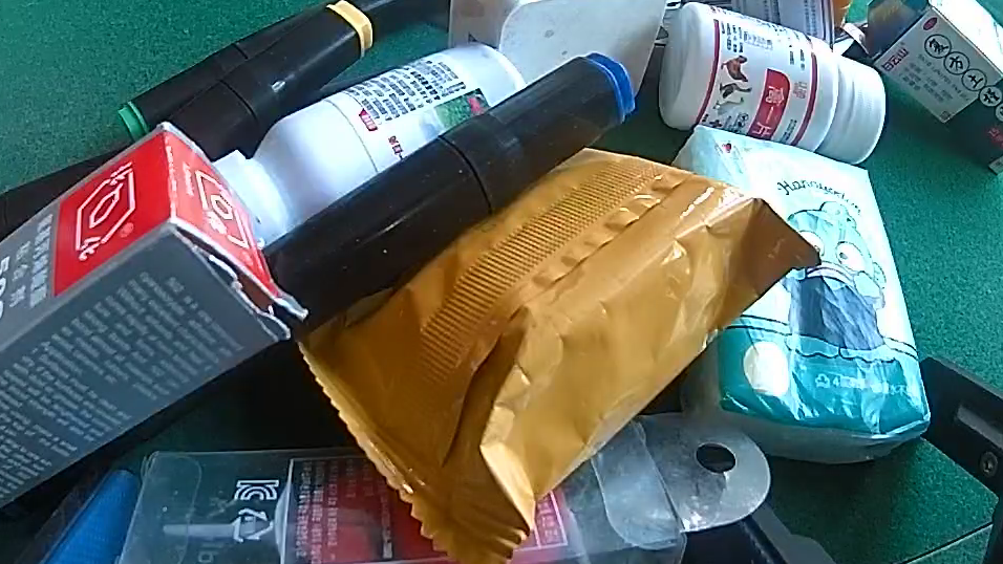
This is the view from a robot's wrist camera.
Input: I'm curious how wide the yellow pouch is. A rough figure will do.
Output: 40 millimetres.
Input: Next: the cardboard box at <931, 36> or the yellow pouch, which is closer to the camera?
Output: The yellow pouch.
